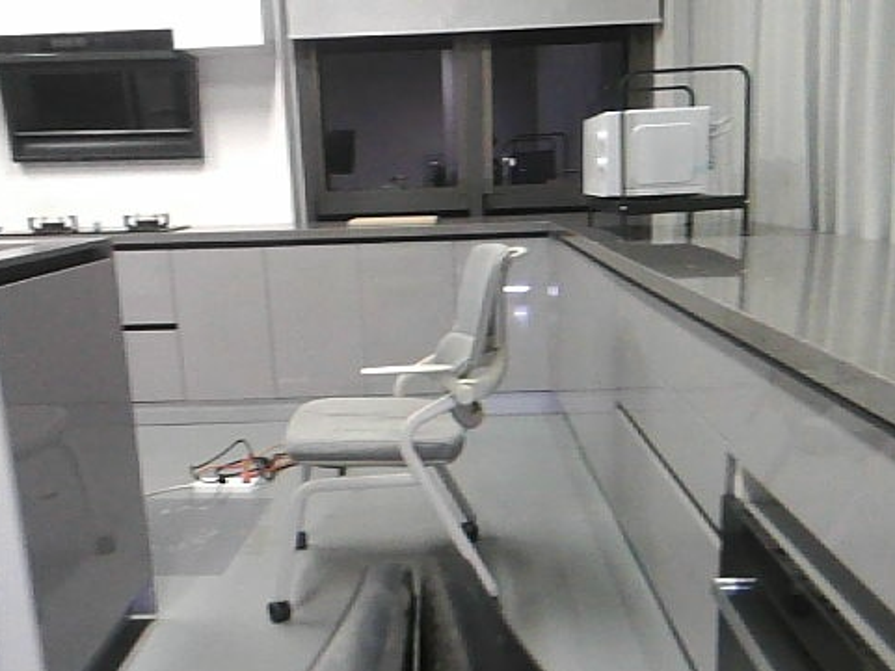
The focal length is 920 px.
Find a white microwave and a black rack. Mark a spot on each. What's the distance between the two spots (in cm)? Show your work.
White microwave: at (637, 149), depth ≈ 270.3 cm
Black rack: at (680, 205), depth ≈ 264.6 cm
Gap across the image ≈ 20.6 cm
Depth gap = 270.3 - 264.6 = 5.7 cm
Straight-line distance = sqrt(gap across the image^2 + depth gap^2) = sqrt(20.6^2 + 5.7^2) = 21.4 cm
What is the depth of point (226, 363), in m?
4.000
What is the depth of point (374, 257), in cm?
384.7
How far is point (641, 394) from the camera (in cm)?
211.6
